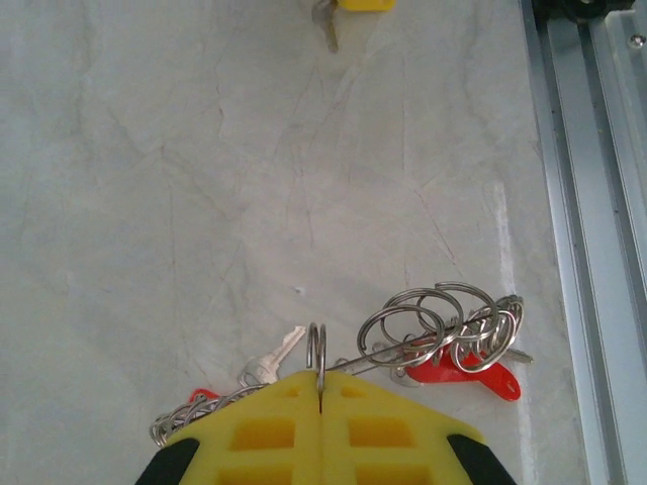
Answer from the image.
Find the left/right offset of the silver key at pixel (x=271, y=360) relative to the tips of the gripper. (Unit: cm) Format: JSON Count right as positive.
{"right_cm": -3.0}
